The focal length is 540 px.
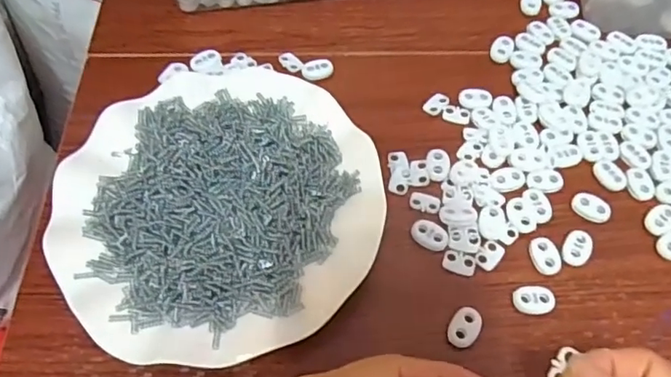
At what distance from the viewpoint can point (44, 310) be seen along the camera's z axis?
304 mm

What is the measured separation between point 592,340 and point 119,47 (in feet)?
1.209

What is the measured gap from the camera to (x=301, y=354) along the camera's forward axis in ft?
0.943

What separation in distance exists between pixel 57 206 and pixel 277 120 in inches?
5.40

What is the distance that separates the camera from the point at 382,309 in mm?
301

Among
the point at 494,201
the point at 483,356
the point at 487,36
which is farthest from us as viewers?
the point at 487,36

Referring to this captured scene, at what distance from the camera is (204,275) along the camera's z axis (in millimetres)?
296

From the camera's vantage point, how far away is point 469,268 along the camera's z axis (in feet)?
1.033

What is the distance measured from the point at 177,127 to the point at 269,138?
0.058m

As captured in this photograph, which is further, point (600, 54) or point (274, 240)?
point (600, 54)

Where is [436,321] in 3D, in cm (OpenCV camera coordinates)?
(5.6, 7.3, 29.9)

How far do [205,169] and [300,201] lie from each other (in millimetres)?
62

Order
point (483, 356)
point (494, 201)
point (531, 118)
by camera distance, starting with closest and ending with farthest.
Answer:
1. point (483, 356)
2. point (494, 201)
3. point (531, 118)

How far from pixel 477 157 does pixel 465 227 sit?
0.053 meters

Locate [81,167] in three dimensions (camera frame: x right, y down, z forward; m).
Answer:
(-0.151, -0.013, 0.324)

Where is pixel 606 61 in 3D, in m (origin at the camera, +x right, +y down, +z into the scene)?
(0.194, -0.091, 0.387)

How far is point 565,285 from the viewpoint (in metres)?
0.309

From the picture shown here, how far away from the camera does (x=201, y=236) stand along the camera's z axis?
311 millimetres

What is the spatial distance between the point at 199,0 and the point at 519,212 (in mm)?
278

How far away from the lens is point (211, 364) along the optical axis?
269 mm

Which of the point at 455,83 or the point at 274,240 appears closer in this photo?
the point at 274,240

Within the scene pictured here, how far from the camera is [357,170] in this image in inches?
12.87

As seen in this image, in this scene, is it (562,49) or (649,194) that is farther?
(562,49)
